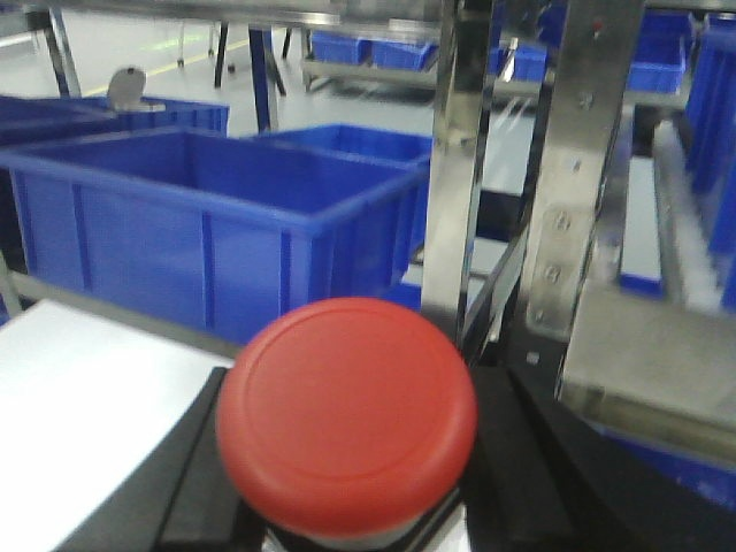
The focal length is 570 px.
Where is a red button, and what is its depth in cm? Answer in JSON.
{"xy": [349, 414], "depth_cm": 8.3}
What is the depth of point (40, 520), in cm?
41.6
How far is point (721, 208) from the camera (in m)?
0.432
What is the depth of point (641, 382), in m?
0.372
